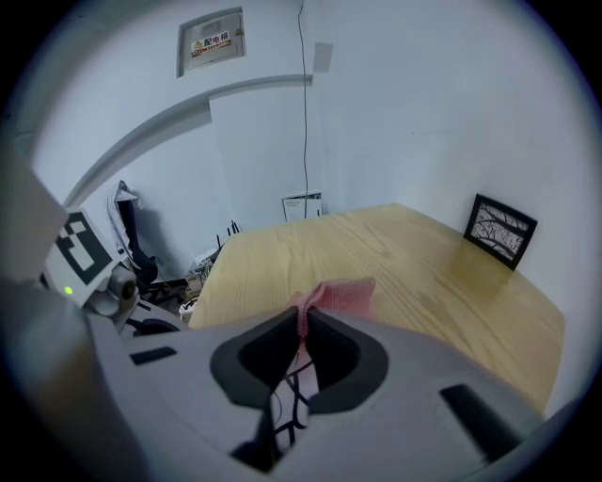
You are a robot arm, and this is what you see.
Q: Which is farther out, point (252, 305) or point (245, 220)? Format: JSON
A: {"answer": "point (245, 220)"}
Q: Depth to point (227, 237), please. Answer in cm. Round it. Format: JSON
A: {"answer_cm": 110}
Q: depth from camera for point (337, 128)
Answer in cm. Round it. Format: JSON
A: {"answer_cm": 73}
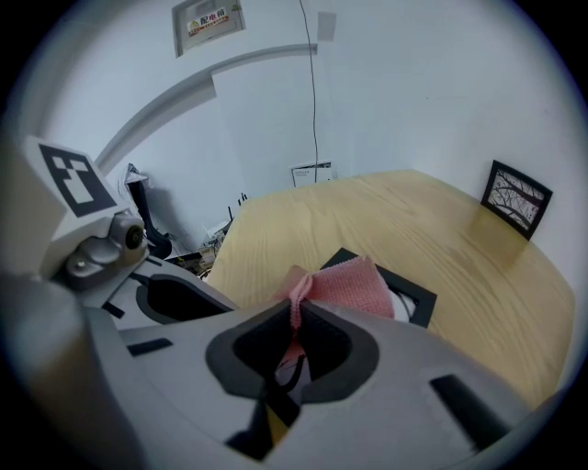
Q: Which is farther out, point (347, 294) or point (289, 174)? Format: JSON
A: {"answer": "point (289, 174)"}
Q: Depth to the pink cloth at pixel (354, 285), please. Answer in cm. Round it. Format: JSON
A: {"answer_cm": 11}
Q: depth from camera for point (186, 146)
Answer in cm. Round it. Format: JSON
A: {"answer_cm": 78}
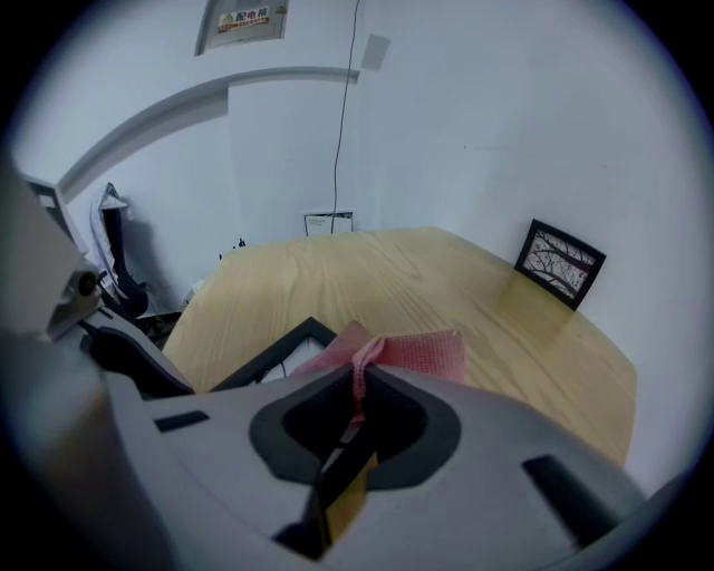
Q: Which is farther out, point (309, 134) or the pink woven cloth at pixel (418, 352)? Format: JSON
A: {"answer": "point (309, 134)"}
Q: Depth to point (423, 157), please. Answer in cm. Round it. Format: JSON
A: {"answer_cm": 48}
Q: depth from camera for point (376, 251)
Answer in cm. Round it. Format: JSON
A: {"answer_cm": 33}
